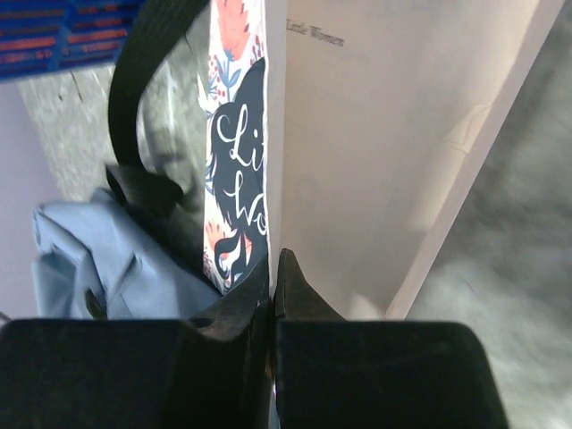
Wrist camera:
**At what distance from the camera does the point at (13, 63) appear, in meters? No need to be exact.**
Approx. 0.21 meters.

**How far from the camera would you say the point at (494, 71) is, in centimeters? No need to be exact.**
Approx. 11 centimeters.

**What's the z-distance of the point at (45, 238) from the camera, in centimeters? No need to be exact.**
Approx. 35 centimeters.

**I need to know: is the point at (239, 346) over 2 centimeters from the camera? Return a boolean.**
True

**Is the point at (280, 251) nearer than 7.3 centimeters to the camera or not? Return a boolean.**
False

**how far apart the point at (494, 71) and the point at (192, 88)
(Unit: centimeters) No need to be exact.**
Approx. 17 centimeters.

